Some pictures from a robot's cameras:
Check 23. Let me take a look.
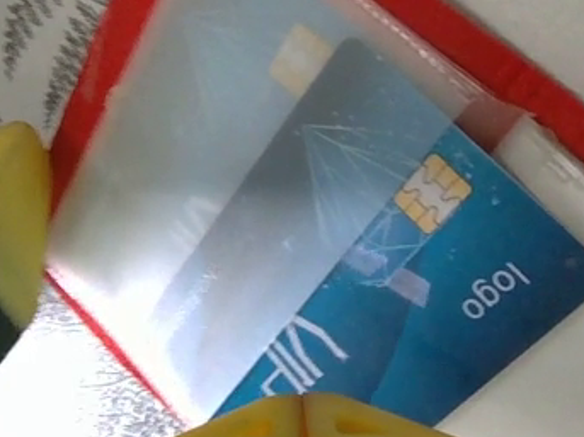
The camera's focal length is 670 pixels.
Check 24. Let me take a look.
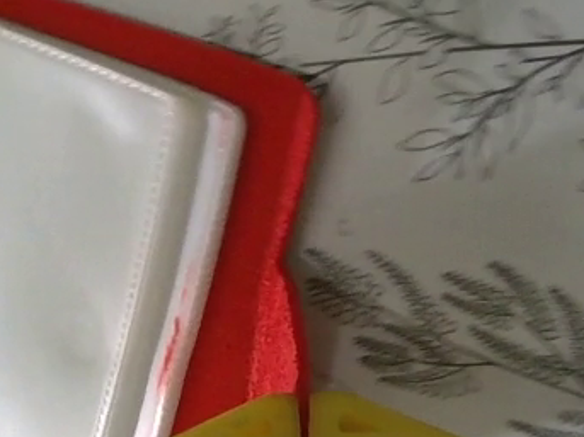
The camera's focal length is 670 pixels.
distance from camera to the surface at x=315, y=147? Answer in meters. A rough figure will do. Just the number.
0.11
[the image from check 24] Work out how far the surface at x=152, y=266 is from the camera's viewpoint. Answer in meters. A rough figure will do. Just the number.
0.11
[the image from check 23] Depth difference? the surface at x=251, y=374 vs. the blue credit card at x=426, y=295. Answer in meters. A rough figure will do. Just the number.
0.02
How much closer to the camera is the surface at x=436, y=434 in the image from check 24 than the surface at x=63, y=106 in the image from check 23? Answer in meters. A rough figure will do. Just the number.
0.08
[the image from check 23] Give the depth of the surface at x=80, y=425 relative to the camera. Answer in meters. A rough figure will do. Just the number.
0.18
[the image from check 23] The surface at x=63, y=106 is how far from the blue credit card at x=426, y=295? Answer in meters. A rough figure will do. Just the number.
0.10
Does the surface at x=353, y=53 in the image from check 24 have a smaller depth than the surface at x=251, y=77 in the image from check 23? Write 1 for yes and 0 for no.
1
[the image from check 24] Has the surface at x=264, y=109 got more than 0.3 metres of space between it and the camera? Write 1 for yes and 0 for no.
0
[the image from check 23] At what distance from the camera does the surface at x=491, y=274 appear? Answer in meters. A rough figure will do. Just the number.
0.11
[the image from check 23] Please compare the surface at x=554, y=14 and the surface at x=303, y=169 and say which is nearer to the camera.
surface at x=554, y=14
